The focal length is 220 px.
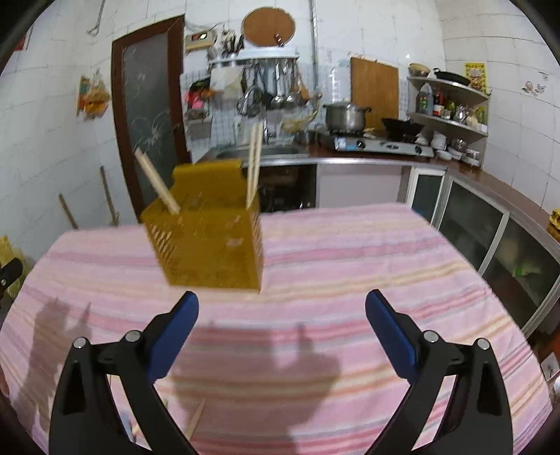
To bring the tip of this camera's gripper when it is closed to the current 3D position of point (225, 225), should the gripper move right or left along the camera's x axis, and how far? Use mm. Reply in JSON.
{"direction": "left", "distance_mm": 65}

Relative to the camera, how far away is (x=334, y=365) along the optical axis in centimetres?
19.1

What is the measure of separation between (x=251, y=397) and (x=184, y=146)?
161.3 centimetres

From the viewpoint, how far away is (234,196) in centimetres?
30.6

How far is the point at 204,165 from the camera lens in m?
0.29

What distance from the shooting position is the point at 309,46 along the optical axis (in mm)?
1095

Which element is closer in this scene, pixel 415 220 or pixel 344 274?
pixel 344 274

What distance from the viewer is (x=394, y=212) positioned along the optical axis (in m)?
0.46

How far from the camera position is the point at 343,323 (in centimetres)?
23.8

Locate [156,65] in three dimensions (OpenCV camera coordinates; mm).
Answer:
(-913, -1203, 1030)

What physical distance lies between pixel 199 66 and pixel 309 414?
5.621ft

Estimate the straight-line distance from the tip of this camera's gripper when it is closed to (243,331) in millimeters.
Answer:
145

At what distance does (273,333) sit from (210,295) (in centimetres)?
11.1

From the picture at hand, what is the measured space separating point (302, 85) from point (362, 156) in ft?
2.19

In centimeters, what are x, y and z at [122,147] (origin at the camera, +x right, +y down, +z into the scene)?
(-128.5, -66.7, 130.5)

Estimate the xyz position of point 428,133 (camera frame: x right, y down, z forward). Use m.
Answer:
(1.293, -0.842, 1.420)

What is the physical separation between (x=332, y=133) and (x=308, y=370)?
1.22 metres

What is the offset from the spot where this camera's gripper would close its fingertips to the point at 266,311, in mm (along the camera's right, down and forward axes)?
(-20, 68, 134)

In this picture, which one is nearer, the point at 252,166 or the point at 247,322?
the point at 247,322

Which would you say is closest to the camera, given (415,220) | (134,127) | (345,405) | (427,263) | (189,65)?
(345,405)

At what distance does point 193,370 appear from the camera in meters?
0.19

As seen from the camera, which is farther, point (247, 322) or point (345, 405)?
point (247, 322)

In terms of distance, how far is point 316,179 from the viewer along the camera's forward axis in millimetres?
1055

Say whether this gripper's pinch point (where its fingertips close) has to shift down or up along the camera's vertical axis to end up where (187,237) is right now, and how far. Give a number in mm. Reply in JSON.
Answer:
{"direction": "up", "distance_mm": 26}

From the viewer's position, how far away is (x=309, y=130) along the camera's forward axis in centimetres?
138.4

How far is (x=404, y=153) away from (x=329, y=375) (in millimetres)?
1261

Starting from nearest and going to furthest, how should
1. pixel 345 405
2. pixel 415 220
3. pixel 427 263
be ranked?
pixel 345 405
pixel 427 263
pixel 415 220
